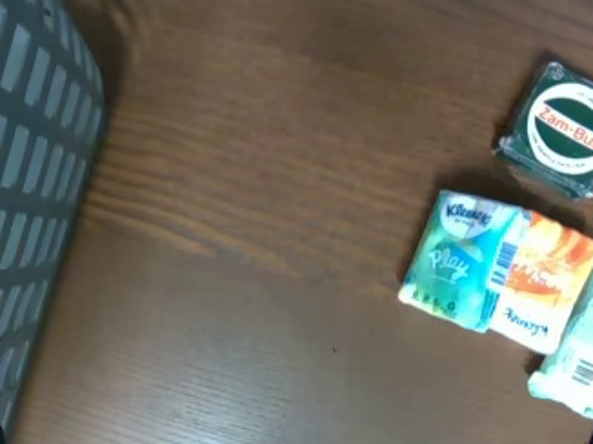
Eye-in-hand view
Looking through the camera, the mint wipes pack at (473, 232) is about 34.2 centimeters away.
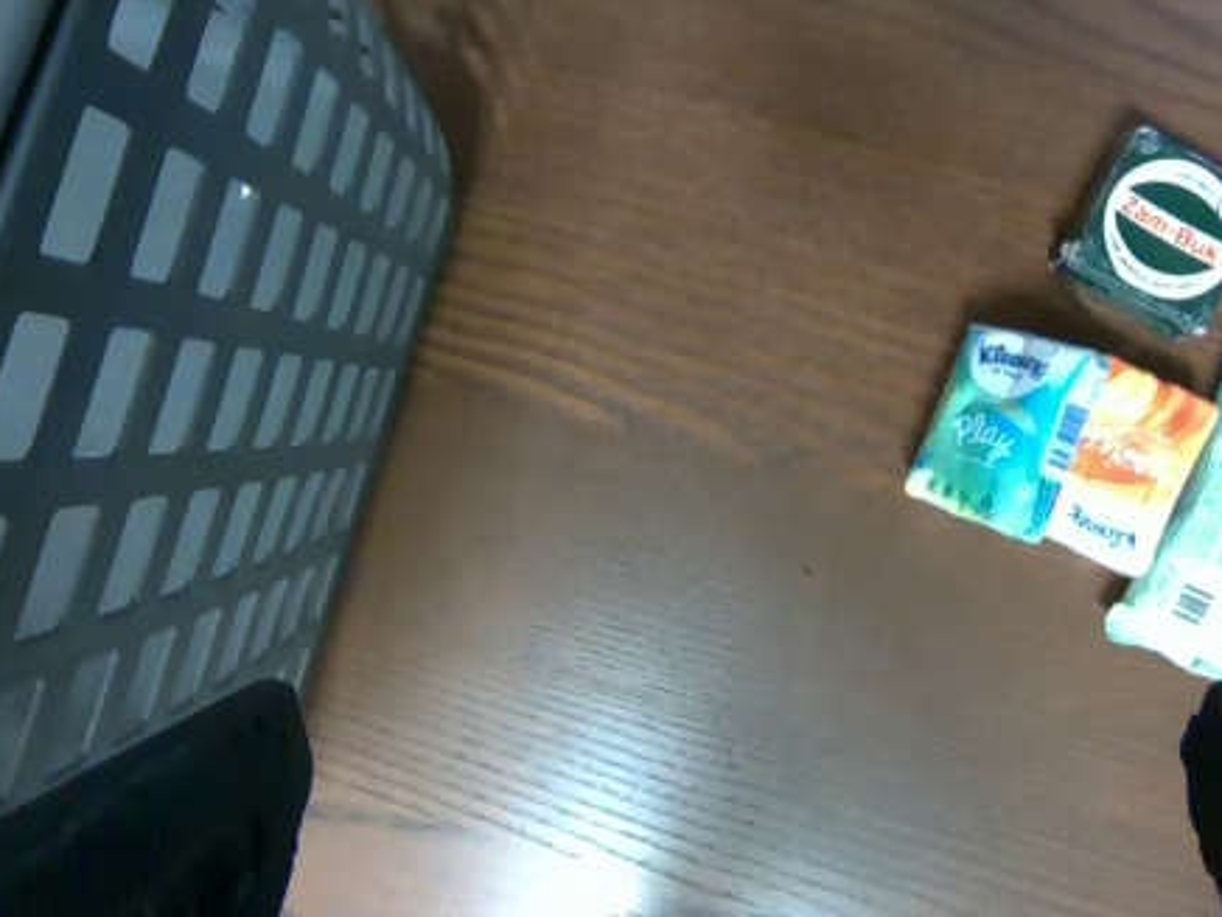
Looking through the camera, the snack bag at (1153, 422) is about 35.1 centimeters away.
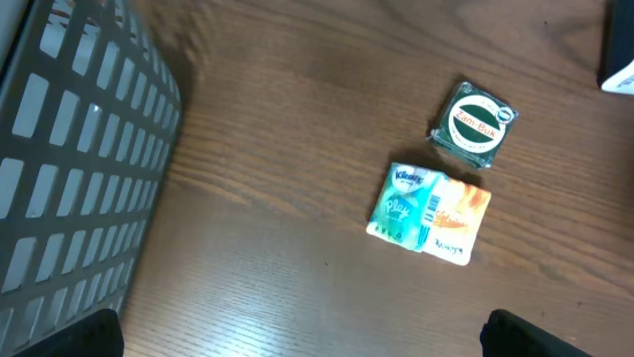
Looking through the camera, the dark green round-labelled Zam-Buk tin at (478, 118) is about 36.0 centimeters away.
